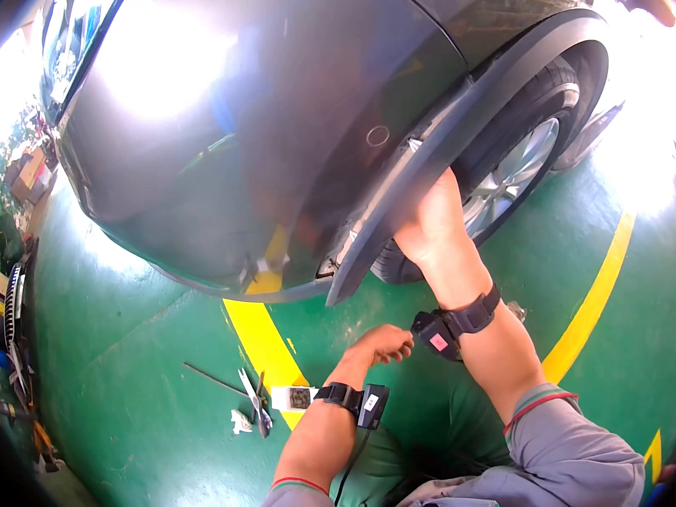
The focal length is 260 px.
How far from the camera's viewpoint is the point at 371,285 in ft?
2.54

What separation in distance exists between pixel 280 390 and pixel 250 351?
0.564 feet

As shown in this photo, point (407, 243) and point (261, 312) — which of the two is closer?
point (407, 243)

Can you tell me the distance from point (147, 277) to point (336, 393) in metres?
0.91

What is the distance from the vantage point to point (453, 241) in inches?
9.30

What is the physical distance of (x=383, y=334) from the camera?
426 mm

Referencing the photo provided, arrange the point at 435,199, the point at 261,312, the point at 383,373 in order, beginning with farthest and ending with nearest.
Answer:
the point at 261,312 > the point at 383,373 > the point at 435,199

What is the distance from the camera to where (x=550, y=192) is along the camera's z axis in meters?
0.85

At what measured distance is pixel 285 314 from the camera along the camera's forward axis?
770 mm

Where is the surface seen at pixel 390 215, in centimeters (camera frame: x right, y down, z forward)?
(4.7, -3.4, 23.0)

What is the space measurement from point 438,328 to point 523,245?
30.49 inches

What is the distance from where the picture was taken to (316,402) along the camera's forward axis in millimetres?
332

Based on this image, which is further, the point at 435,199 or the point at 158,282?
the point at 158,282

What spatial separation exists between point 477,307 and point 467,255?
57 millimetres

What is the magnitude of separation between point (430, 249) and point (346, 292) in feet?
0.44

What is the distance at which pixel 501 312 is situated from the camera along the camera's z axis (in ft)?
0.81

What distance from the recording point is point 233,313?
0.76 m

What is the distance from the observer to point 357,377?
37.2 cm

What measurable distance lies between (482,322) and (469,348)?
0.04 meters

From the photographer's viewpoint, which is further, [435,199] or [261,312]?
[261,312]

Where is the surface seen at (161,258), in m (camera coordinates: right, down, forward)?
(-0.395, 0.015, 0.482)

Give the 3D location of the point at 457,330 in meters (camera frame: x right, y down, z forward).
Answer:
(0.133, 0.087, 0.260)

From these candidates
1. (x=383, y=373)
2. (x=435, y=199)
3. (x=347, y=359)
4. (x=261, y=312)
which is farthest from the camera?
(x=261, y=312)
